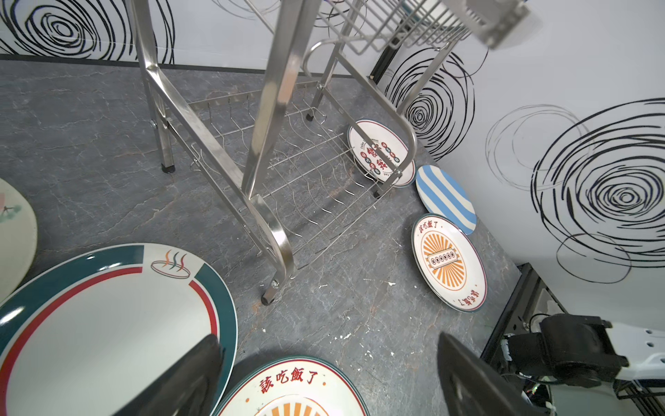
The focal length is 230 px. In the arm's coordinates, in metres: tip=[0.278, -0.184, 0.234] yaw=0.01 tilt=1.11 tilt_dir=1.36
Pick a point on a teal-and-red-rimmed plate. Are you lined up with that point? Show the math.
Teal-and-red-rimmed plate: pixel (109, 317)
Spot straight below the gripper: (244, 369)
Offset right in the picture ≈ -0.141 m
Offset up in the picture ≈ 0.041 m
Picture right, in the arm's axes = (cos(yaw), sin(yaw)) = (cos(0.01), sin(0.01)) = (1.000, 0.010)
Picture up, in the arm's axes = (-sin(yaw), cos(yaw)) = (-0.010, 1.000)
Move = offset right · picture right + offset up · picture up = -0.141 · (1.000, 0.010) + 0.041 · (-0.010, 1.000) = (-0.141, 0.040) m
Goal = tip + move = (0.278, -0.184) + (-0.141, 0.040) = (0.137, -0.144) m
Length of the move = √((-0.141)² + 0.040²) = 0.147 m
Lined up (within 0.02 m)? 0.147 ≥ 0.02, so no
